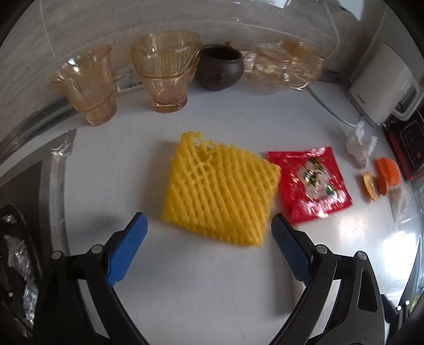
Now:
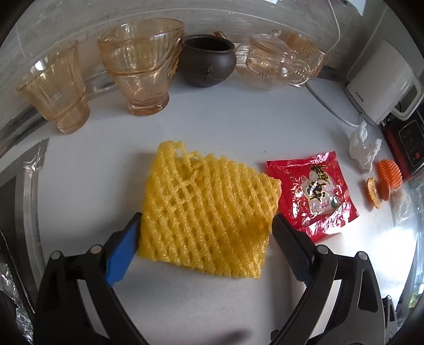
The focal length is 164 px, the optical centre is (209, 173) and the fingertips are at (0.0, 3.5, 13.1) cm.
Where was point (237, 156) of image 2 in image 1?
[243, 146]
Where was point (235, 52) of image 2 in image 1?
[243, 60]
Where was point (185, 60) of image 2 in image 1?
[201, 67]
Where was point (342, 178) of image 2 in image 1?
[338, 170]
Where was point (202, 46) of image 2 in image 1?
[215, 56]
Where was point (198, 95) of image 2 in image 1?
[212, 97]
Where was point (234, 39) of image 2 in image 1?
[243, 47]
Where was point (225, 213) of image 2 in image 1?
[233, 187]
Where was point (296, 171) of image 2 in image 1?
[294, 160]
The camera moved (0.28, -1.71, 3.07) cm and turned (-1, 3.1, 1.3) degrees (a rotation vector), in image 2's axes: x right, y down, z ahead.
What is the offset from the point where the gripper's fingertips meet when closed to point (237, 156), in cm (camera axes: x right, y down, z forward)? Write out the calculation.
In image 1: (243, 146)
Lens distortion: small
Corrected for the turn = (243, 146) rotated by (1, -3.1, -1.3) degrees = (233, 143)
Parallax in y = 143 - 156 = -13 px
Pixels from centre = 143 - 173 = -30 px
Depth = (focal length * move down - pixels from centre * move ahead) / parallax = (164 * (-1.71) - (-30) * 3.07) / (-13) = (-280.44 - (-92.1)) / (-13) = -188.34 / (-13) = 14.5 cm
Right of the camera = (x - centre x) * depth / focal length = (237 - 209) * 14.5 / 164 = 2.5 cm
Down from the camera = (y - centre y) * depth / focal length = (156 - 173) * 14.5 / 164 = -1.5 cm
From the fingertips = (right, down, depth) - fingertips = (2.5, -1.5, 14.5) - (0.0, 3.5, 13.1) = (2.5, -5.0, 1.4) cm
Between the fingers? no
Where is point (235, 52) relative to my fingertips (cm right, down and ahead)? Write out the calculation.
In image 1: (243, 60)
Lens distortion: too large to triangulate
Depth by eye ≈ 14.8 cm
Right of the camera ≈ 3.0 cm
Down from the camera ≈ -13.7 cm
From the fingertips = (right, down, depth) - fingertips = (3.0, -13.7, 14.8) - (0.0, 3.5, 13.1) = (3.0, -17.2, 1.7) cm
Between the fingers? no
